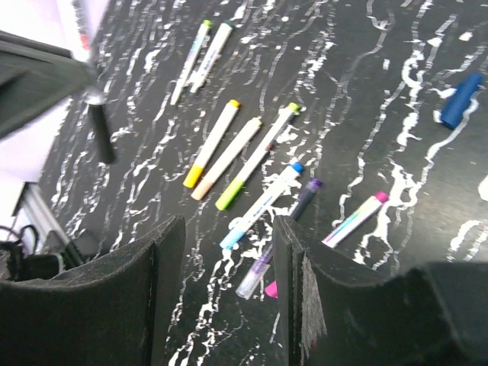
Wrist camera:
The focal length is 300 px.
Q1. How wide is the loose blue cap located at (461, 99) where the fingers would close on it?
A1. Best guess: 0.5 inches.

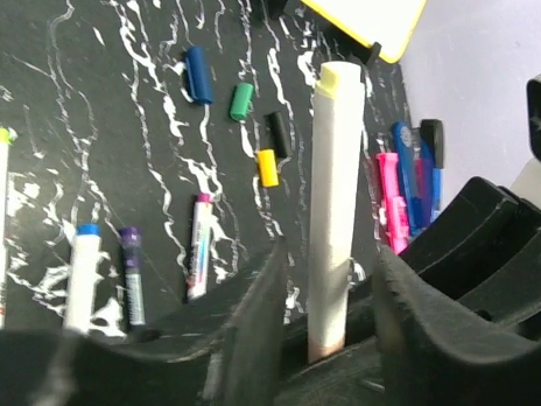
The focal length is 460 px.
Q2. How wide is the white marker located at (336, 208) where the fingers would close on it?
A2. Best guess: 0.5 inches.

